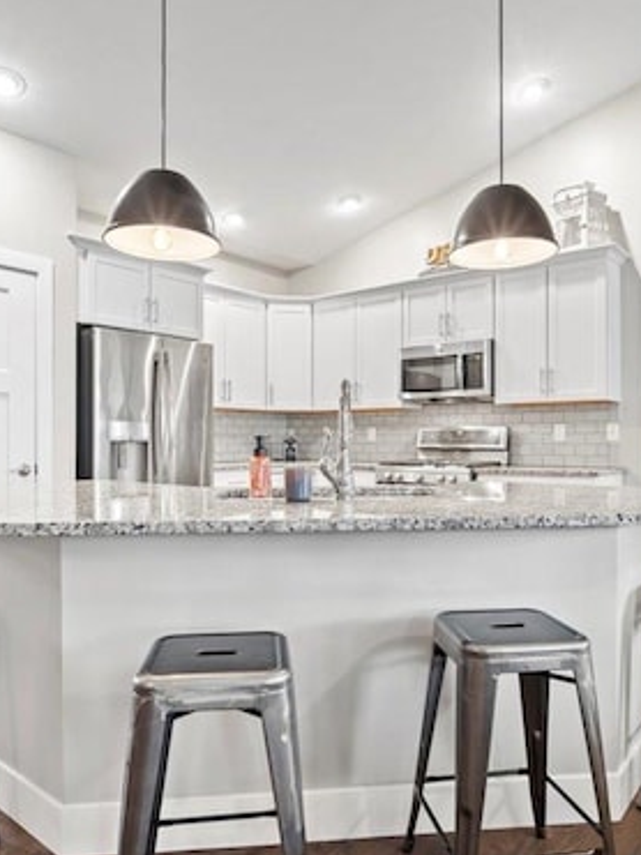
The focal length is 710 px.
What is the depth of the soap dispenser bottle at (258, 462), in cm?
221.9
